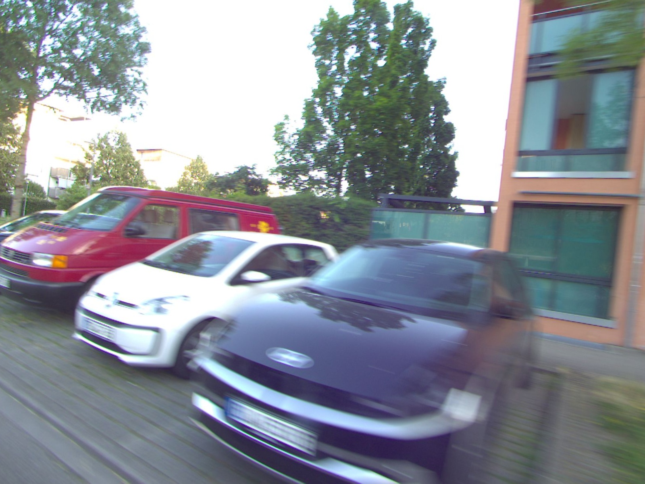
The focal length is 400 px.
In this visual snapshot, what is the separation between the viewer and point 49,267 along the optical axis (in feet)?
16.8

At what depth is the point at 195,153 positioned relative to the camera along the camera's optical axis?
56355mm

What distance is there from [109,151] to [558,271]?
4638 cm

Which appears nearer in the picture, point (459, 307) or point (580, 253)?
point (459, 307)

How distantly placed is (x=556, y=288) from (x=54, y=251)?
904cm

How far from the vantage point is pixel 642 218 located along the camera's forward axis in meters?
7.25

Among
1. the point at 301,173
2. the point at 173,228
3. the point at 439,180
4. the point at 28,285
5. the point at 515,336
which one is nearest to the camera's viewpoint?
the point at 515,336

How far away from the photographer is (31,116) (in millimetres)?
10040

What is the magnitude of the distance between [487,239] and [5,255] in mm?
8838

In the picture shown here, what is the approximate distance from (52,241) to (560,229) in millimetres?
9174

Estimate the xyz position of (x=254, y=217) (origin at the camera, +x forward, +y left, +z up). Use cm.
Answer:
(793, 133, 47)

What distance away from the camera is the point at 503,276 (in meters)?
3.46

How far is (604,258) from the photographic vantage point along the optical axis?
7.93 metres

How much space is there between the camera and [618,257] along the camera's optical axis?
776 centimetres

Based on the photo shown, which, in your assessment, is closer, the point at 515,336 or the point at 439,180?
the point at 515,336

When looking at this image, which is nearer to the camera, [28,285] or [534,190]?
[28,285]

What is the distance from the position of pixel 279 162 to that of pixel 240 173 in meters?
7.29

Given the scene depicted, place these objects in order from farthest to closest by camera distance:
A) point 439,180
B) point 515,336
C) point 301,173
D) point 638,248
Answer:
1. point 439,180
2. point 301,173
3. point 638,248
4. point 515,336

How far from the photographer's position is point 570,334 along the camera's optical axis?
788cm

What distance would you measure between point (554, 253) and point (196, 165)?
52384mm

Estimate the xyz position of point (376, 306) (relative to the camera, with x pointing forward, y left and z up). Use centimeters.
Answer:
(291, -40, -46)

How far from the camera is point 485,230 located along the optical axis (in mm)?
9125

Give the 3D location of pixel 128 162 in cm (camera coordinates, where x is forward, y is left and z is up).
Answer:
(4604, 2185, 862)
